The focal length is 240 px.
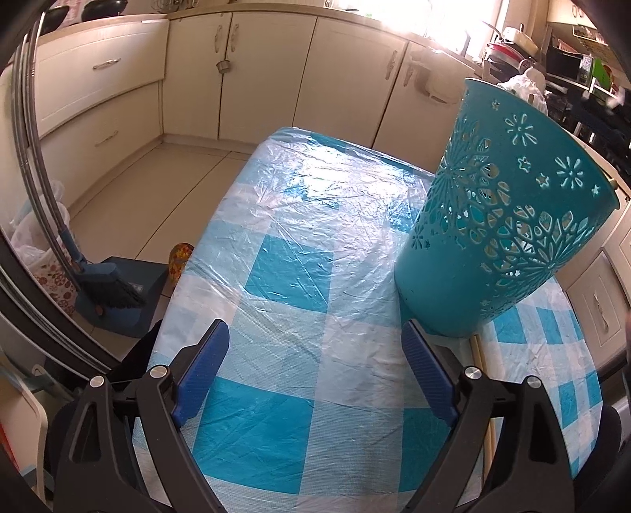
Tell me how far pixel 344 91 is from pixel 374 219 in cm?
87.8

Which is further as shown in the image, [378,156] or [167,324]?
[378,156]

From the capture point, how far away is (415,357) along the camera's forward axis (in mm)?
96

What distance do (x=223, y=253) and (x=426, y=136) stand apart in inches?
41.42

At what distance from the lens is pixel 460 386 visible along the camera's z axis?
0.210ft

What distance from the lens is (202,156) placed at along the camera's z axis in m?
1.046

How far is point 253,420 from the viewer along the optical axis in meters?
0.099

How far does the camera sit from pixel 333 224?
21.3 cm

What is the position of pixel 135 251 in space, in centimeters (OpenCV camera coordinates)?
(-57.7, -1.7, 63.1)

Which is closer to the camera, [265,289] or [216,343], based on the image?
[216,343]

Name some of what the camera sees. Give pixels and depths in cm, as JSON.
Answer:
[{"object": "teal holder", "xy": [501, 221], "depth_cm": 9.1}, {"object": "checked table", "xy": [284, 276], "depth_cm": 16.5}]

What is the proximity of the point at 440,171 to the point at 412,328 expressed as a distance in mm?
99

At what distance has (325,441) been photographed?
9.8 cm

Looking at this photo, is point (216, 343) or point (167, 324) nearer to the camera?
point (216, 343)

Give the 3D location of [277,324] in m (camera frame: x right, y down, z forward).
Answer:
(-0.022, 0.041, 0.140)

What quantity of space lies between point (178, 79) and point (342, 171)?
114.4 cm

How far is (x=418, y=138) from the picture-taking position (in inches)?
35.62

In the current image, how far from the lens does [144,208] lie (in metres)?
0.754
